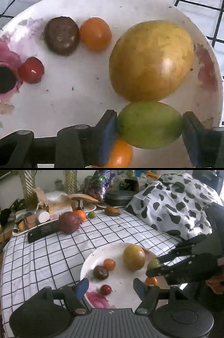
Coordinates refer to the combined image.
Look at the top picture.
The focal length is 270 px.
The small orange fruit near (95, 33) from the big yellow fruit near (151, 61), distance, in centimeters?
About 7.0 cm apart.
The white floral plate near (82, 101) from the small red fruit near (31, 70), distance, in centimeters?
About 5.0 cm apart.
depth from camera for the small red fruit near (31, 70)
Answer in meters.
The small red fruit near (31, 70) sits about 0.205 m away.
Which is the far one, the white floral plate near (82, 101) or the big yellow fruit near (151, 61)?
Farther: the white floral plate
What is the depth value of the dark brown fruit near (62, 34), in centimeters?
Close to 21.8 cm.
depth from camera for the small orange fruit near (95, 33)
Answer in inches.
I'd say 8.6 in.
